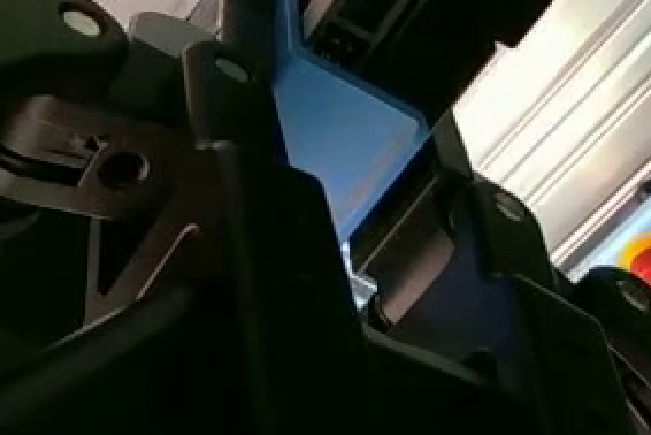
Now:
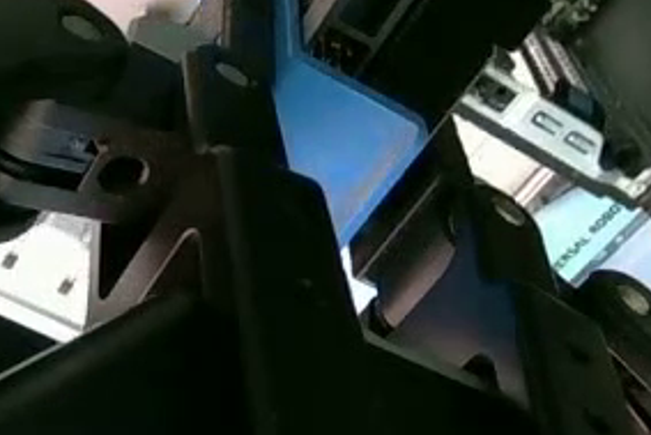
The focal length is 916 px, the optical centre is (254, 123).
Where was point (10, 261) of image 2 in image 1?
hidden
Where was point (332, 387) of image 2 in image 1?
on the gripper
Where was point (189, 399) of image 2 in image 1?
on the gripper
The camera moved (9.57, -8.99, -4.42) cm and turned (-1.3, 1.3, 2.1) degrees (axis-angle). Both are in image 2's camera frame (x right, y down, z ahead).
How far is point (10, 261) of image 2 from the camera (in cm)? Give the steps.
In image 1: hidden, so can't triangulate
Depth ≈ 58.1 cm
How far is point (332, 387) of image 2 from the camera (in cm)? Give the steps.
In image 1: it moves with the camera, so can't triangulate
Depth ≈ 7.7 cm
